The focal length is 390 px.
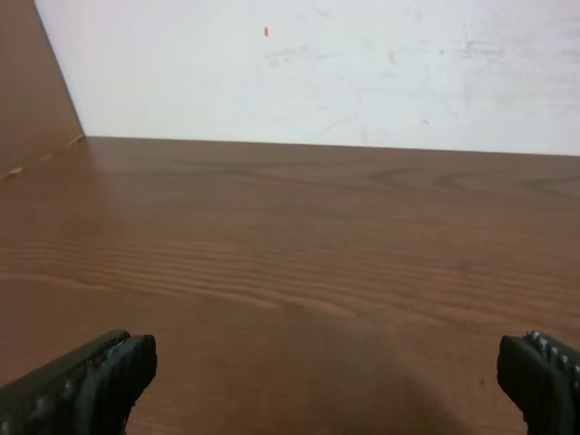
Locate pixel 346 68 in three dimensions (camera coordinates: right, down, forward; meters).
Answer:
(0.081, -0.212, 0.553)

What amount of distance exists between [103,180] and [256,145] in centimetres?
23.6

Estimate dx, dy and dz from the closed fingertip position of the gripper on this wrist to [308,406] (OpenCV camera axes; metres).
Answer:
(0.004, 0.095, 0.172)

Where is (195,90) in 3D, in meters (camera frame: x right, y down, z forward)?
(-0.146, -0.199, 0.629)

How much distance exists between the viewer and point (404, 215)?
0.449 meters

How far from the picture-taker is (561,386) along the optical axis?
0.067m

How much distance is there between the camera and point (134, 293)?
38.7 centimetres

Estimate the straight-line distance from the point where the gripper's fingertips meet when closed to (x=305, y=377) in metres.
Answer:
0.208

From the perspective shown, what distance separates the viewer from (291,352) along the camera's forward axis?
1.004 ft

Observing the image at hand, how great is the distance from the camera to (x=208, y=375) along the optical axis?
29.9 centimetres

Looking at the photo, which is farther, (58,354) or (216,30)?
(216,30)

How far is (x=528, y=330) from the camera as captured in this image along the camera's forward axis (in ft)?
0.964

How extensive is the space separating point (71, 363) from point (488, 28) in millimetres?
570

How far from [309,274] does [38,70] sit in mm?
542

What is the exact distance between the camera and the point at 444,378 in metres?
0.270

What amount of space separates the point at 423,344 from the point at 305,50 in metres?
0.431

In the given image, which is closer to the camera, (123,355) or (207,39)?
(123,355)

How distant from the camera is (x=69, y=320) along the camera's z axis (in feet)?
1.193

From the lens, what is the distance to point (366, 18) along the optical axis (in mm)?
514

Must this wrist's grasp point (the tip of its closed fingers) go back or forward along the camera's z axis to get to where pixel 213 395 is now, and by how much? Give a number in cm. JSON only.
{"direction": "forward", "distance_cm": 18.9}

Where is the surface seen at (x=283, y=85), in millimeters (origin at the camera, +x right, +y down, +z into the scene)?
(-8, -198, 589)

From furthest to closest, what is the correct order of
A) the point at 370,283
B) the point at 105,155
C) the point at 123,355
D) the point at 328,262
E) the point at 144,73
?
the point at 105,155
the point at 144,73
the point at 328,262
the point at 370,283
the point at 123,355

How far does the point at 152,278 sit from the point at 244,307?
0.356 feet

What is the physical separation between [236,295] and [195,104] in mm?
385

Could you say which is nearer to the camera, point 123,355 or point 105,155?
point 123,355

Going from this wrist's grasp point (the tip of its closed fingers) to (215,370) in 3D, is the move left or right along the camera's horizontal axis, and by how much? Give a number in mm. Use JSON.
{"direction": "left", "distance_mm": 64}

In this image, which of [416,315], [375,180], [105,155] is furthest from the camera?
[105,155]
